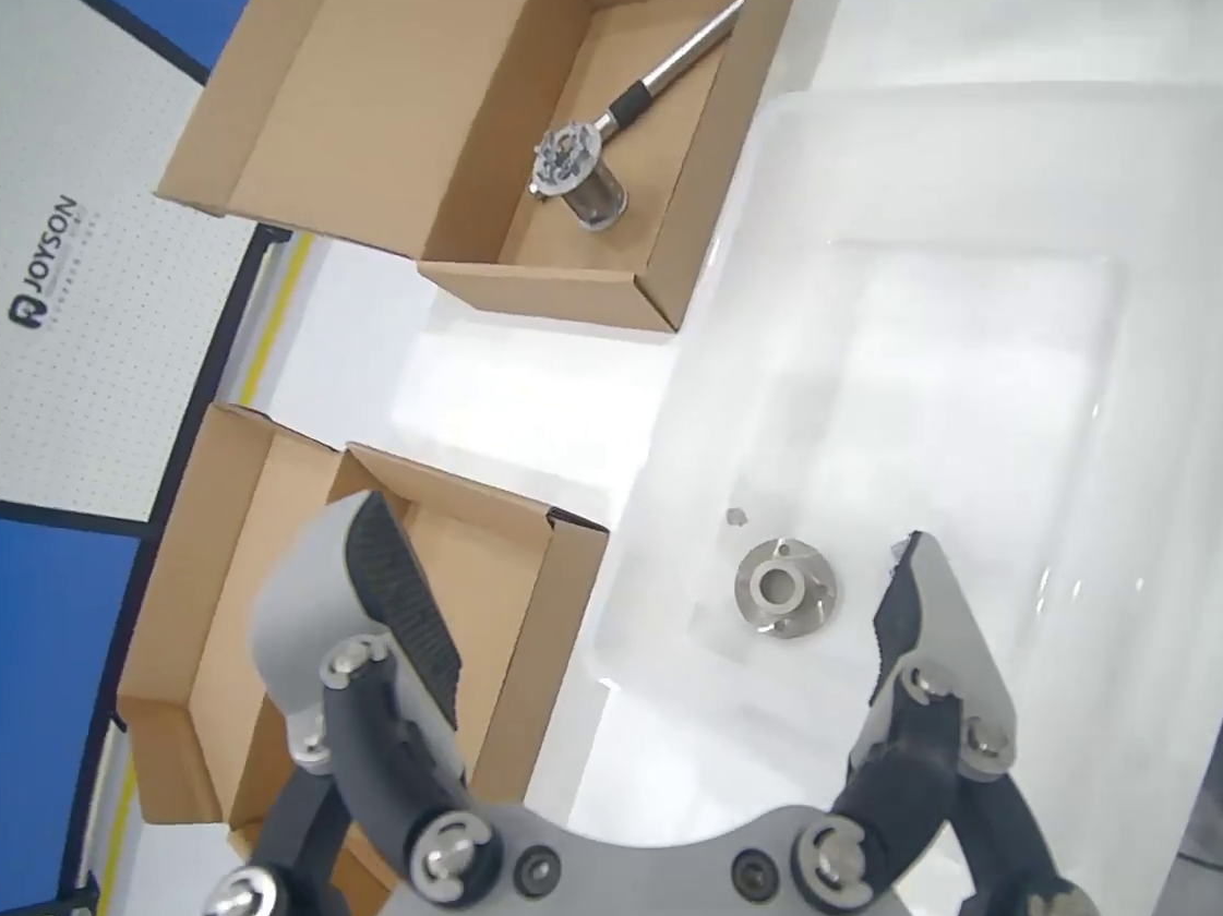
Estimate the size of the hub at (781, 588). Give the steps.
Real size ≈ 5.5 cm
Endpoints: (735, 594), (836, 582)
Apparent size = √((836 - 735)² + (594 - 582)²) = 102 px
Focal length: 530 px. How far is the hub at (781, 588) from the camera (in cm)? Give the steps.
Depth = focal length · real size / apparent size = 530 · 5.5 / 102 = 28.6 cm
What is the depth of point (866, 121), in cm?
31.6
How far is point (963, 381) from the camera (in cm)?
27.4
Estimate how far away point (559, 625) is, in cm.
33.5
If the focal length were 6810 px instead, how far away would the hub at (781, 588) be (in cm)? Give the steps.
Depth = focal length · real size / apparent size = 6810 · 5.5 / 102 = 367.2 cm
